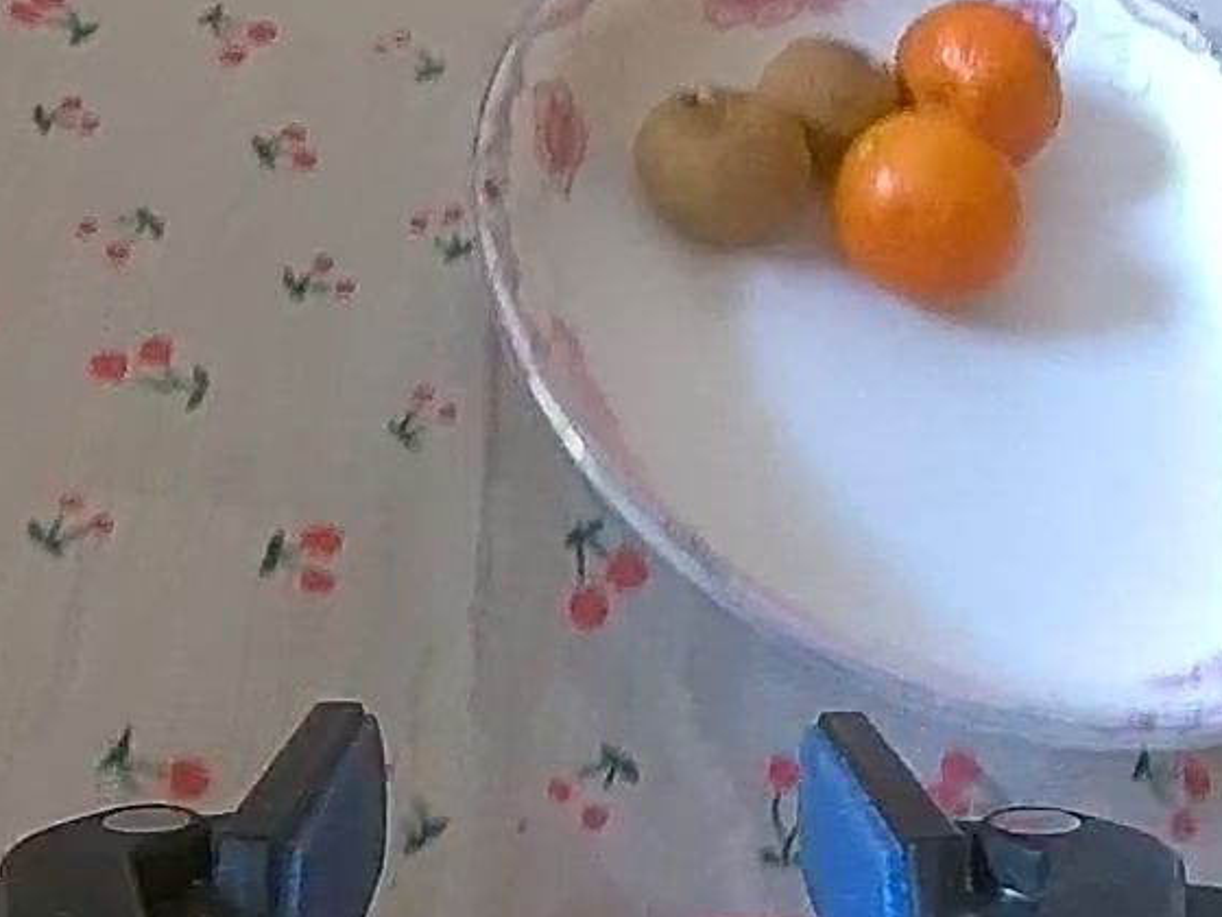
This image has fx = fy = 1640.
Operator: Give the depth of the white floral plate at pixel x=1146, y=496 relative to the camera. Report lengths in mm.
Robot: 282 millimetres
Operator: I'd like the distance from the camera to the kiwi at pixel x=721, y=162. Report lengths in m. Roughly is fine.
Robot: 0.28 metres
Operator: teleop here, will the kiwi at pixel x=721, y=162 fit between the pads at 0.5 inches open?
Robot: No
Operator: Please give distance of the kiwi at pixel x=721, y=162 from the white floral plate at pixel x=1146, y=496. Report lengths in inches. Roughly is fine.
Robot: 4 inches
